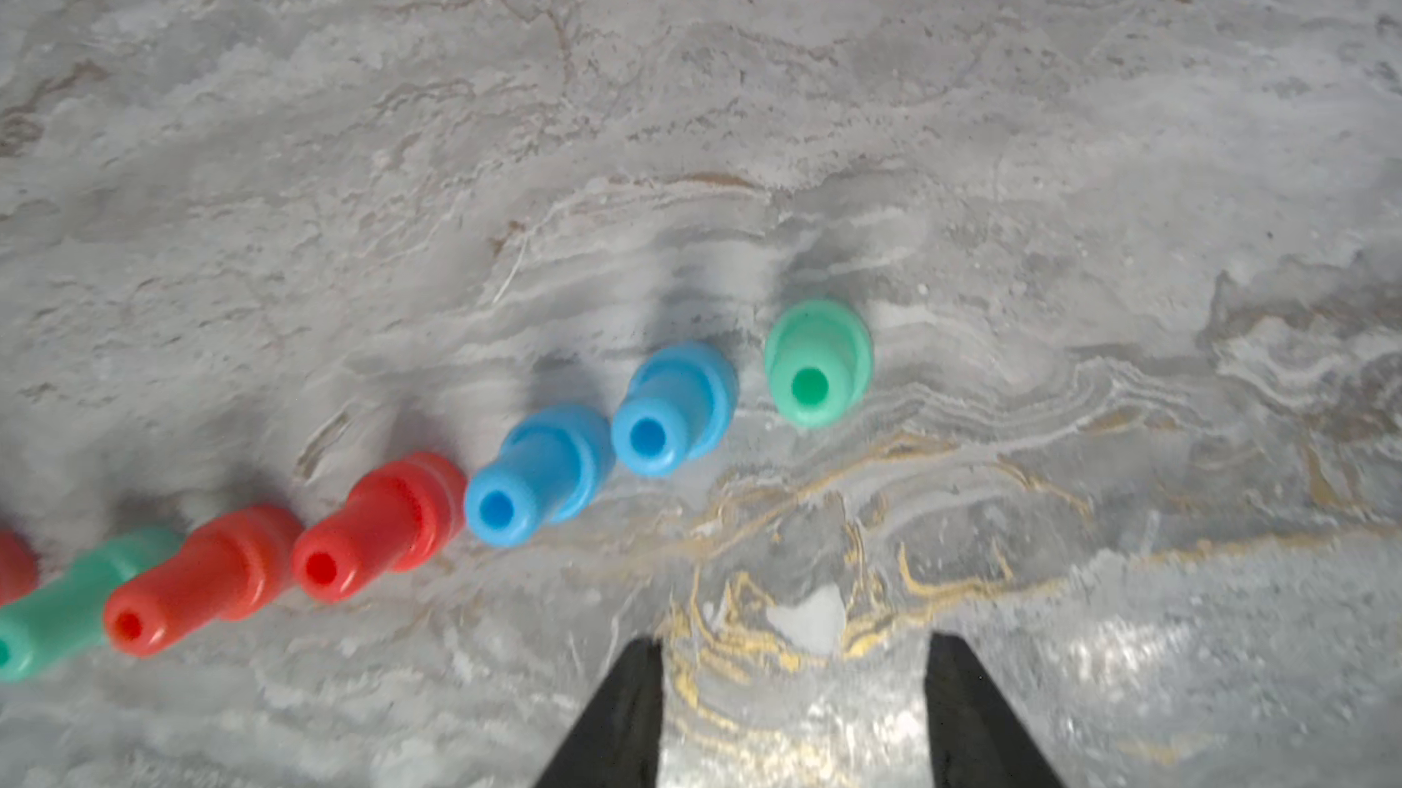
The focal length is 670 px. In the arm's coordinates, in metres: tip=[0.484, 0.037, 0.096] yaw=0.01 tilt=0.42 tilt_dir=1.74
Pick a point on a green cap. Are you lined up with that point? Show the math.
Green cap: at (39, 627)
Going straight down, the gripper lands at: (827, 484)
Offset right in the image ≈ -0.191 m
Offset up in the image ≈ -0.031 m
Image right, in the arm's axes = (cos(yaw), sin(yaw)) = (cos(0.01), sin(0.01)) = (1.000, 0.010)
Image up, in the arm's axes = (-sin(yaw), cos(yaw)) = (-0.010, 1.000)
Move = offset right × image right + offset up × image up = -0.191 × (1.000, 0.010) + (-0.031) × (-0.010, 1.000) = (-0.191, -0.033) m
Goal = tip + move = (0.484, 0.037) + (-0.191, -0.033) = (0.293, 0.004) m
Length of the move = √((-0.191)² + (-0.033)²) = 0.194 m
Lined up (within 0.02 m)? 0.194 ≥ 0.02, so no
